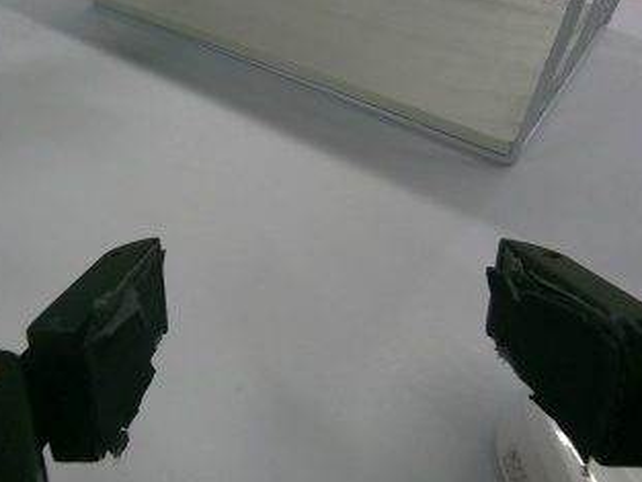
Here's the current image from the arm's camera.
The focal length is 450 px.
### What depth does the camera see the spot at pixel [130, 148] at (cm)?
The camera is 29 cm from the spot at pixel [130, 148].

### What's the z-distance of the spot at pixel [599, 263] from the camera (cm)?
Approximately 22 cm.

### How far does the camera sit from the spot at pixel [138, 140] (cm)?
It's roughly 29 cm from the lens.

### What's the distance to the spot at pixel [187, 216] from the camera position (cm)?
It's about 25 cm away.

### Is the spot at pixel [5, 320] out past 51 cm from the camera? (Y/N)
N

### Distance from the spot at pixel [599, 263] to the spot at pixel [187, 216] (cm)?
About 21 cm.

